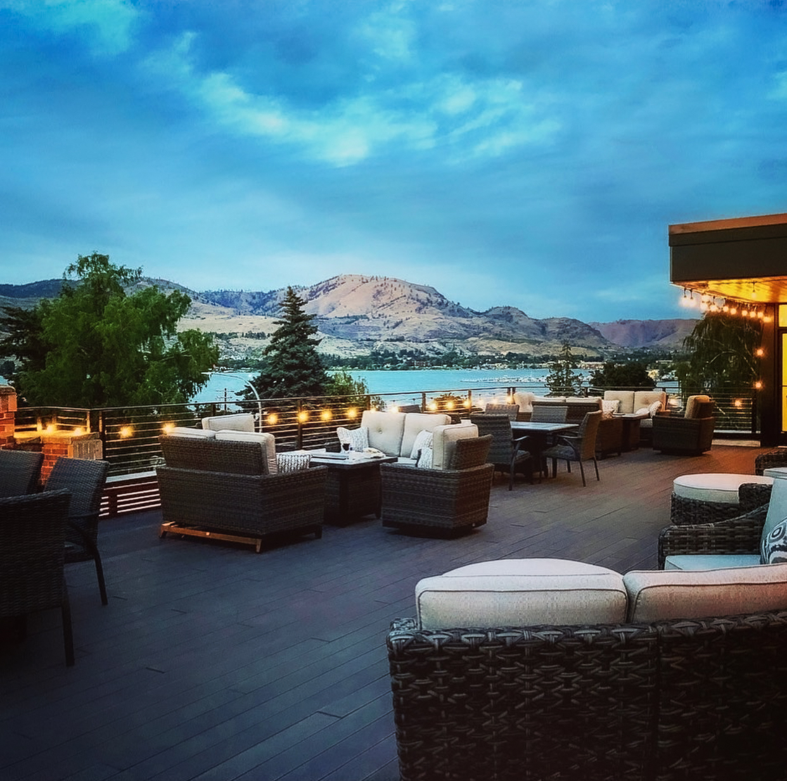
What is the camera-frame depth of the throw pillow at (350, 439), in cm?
775.4
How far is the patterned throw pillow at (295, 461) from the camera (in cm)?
611.7
